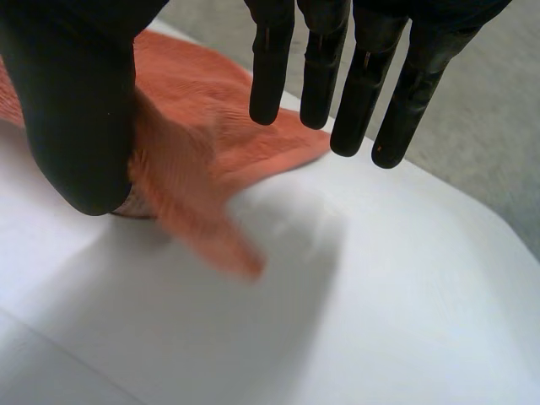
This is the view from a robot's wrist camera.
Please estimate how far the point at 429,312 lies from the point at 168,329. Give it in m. 0.233m
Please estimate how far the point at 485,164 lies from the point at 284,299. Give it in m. 0.468m
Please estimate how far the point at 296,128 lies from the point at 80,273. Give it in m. 0.331m
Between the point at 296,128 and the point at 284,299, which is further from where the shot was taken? the point at 296,128
